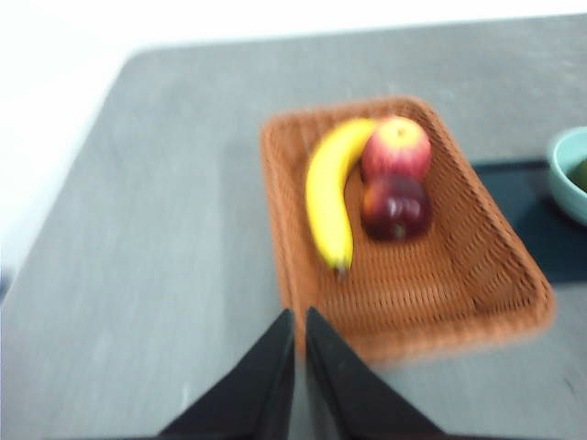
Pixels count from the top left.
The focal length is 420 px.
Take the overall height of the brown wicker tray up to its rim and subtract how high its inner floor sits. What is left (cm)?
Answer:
5
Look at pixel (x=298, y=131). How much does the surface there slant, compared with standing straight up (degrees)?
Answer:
22
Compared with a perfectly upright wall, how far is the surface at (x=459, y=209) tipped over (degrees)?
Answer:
27
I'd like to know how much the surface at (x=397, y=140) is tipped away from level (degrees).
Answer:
12
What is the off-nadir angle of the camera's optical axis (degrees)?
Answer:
42
